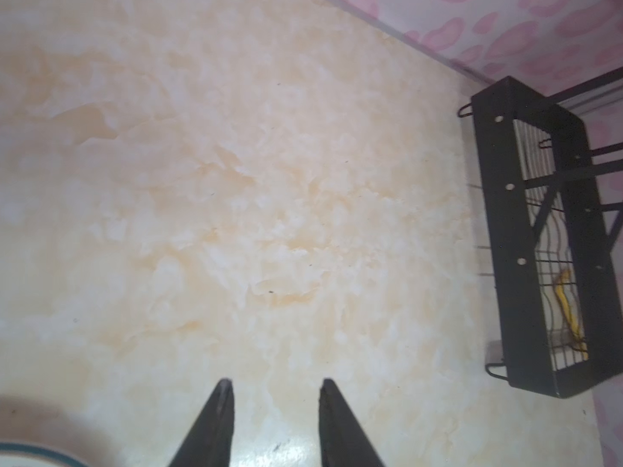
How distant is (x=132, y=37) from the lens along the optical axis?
229mm

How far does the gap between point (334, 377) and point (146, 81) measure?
31.4cm

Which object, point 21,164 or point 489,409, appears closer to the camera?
point 21,164

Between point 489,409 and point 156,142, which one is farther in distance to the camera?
point 489,409

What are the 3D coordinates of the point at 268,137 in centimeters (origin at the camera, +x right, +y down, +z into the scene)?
(-4.6, -9.3, 29.3)

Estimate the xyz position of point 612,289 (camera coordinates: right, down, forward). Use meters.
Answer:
(0.496, 0.087, 0.551)

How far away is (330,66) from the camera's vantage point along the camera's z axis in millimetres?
357

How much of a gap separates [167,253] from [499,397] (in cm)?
48.9

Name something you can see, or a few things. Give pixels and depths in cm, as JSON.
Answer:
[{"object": "dish rack", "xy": [496, 162], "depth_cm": 44.5}]

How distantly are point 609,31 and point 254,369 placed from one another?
2.370ft

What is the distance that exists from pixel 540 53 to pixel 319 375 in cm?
63.5

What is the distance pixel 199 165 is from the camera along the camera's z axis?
0.247 m

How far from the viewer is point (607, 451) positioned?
643 mm

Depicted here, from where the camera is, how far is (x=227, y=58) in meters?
0.279

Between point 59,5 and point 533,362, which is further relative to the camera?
point 533,362

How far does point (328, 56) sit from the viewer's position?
14.11 inches

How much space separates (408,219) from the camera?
1.300ft

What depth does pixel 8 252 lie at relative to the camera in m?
0.166
